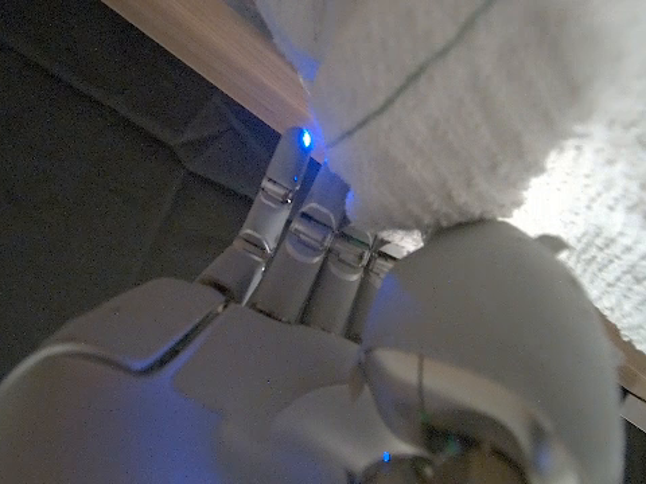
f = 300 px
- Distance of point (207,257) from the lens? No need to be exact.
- It's 0.41 metres away.
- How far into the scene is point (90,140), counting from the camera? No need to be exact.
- 0.39 metres, roughly.
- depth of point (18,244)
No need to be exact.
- The depth is 0.39 metres.
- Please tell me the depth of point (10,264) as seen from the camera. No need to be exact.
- It's about 0.39 metres away.
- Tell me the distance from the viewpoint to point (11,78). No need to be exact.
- Point (11,78) sits about 0.38 metres away.
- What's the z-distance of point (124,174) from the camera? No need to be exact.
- Roughly 0.40 metres.
